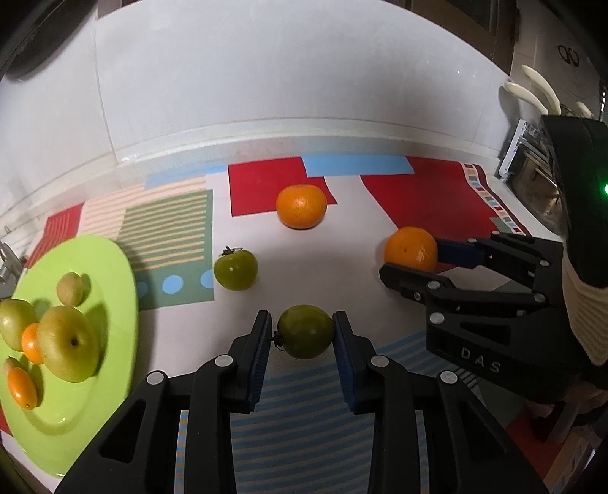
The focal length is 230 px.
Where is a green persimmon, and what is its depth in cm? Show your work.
Position in the image: (305, 331)
Edge pixels: (279, 317), (328, 346)
Apparent span = sqrt((328 - 279)^2 + (346 - 317)^2) = 57 px
Actual span: about 2.8 cm
Distance from the camera = focal length * actual span / apparent span = 230 * 2.8 / 57 = 11.3 cm
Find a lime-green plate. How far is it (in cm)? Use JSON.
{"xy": [110, 266], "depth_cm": 14.0}
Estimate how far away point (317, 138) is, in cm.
25.9
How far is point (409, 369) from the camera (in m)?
0.125
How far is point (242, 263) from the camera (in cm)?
14.6
